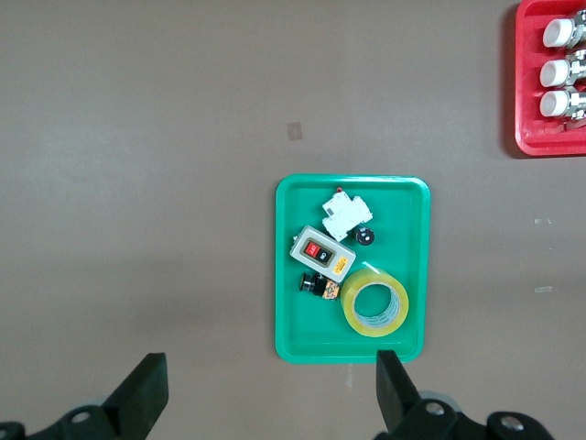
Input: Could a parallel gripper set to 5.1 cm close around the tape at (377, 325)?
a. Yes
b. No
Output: b
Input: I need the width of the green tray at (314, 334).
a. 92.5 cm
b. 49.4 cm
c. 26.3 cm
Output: c
